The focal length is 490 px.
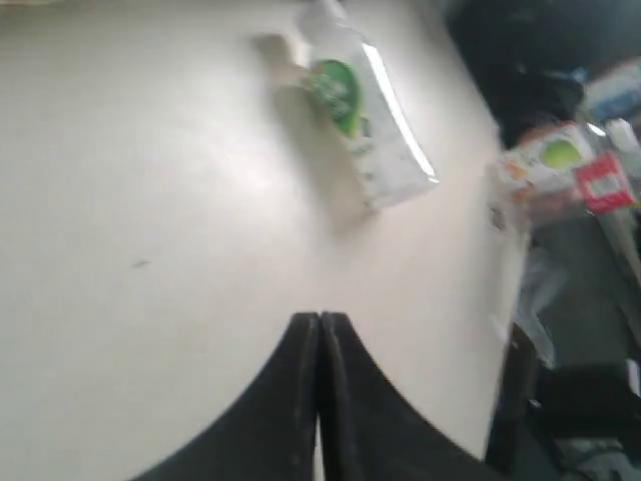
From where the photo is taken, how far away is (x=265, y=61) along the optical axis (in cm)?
40.5

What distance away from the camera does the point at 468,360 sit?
19.49 inches

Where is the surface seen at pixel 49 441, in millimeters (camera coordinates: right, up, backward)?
(-109, -90, -201)

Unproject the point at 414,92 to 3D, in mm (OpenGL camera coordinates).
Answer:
(120, 158, -621)

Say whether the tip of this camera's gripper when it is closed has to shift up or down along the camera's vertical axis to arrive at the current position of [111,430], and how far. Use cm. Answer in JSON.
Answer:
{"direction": "down", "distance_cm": 6.2}

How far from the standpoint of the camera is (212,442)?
0.216ft

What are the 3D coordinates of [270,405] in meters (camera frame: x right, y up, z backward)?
(-0.007, -0.029, -0.077)

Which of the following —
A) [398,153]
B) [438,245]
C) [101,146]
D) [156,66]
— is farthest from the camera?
[438,245]

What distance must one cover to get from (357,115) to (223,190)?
0.142 meters

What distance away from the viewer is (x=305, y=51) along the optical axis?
1.503 ft

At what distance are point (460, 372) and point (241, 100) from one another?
32.2 cm

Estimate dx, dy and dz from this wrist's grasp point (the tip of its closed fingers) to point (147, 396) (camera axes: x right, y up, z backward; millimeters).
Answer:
(-84, -53, -119)

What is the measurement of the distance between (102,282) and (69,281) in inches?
0.60

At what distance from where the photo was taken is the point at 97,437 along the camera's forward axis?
0.707 ft

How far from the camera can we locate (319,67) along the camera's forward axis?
16.00 inches

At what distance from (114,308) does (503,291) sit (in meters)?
0.513

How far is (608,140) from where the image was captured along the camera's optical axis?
635 millimetres

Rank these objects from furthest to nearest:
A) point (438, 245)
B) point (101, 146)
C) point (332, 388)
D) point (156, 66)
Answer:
point (438, 245) → point (156, 66) → point (101, 146) → point (332, 388)

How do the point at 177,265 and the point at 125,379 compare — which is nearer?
the point at 125,379

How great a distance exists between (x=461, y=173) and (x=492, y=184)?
0.347 feet

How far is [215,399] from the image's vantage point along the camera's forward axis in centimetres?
26.5

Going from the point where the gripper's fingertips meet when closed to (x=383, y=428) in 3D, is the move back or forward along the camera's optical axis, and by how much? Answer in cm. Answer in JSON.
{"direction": "back", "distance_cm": 4.9}

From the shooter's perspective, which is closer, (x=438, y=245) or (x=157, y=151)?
(x=157, y=151)

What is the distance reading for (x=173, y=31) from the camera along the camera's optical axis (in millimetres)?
336

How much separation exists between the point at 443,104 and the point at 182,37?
43.8 cm

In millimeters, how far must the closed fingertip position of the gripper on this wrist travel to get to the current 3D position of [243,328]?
185

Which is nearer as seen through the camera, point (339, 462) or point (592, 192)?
point (339, 462)
